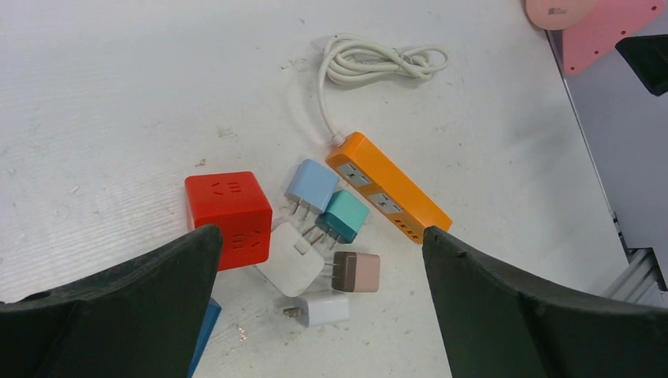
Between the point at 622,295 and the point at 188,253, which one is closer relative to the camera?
the point at 188,253

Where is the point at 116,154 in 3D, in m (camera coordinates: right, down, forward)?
(-0.188, -0.034, 0.296)

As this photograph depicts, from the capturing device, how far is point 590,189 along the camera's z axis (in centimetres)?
61.6

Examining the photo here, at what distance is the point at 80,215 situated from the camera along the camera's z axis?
0.915 ft

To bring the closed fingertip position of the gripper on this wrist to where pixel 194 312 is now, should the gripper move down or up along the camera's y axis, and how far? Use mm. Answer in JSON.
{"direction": "down", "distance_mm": 26}

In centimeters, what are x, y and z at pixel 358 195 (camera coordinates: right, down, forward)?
(3.1, 0.3, 39.8)

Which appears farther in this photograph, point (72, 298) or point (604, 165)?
point (604, 165)

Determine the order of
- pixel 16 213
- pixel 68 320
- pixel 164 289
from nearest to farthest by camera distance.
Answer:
pixel 68 320, pixel 164 289, pixel 16 213

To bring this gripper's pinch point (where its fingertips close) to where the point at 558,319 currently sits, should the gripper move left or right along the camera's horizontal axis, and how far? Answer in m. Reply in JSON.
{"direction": "right", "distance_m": 0.044}

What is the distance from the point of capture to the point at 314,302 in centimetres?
31.5

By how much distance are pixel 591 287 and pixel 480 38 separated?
18.11 inches

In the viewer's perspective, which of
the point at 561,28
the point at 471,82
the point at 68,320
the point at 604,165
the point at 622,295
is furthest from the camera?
the point at 604,165

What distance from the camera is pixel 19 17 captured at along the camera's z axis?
27.8 cm

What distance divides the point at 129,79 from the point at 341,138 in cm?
21.2

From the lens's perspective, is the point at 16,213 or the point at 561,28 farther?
the point at 561,28

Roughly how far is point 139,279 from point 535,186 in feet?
1.95

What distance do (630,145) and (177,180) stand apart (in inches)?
30.59

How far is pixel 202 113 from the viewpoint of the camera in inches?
13.09

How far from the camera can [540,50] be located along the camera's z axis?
1.985ft

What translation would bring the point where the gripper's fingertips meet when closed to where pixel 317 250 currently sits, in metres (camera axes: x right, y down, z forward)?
(-0.010, 0.042, 0.203)

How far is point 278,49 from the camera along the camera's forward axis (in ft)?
1.24

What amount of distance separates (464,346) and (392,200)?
268 mm

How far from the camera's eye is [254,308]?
33.0 centimetres

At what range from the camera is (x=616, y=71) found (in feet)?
2.01

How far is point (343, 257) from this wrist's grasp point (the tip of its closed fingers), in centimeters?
21.3

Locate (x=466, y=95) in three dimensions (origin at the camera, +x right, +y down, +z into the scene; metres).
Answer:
(0.200, -0.145, 0.503)

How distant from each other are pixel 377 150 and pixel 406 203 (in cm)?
6.4
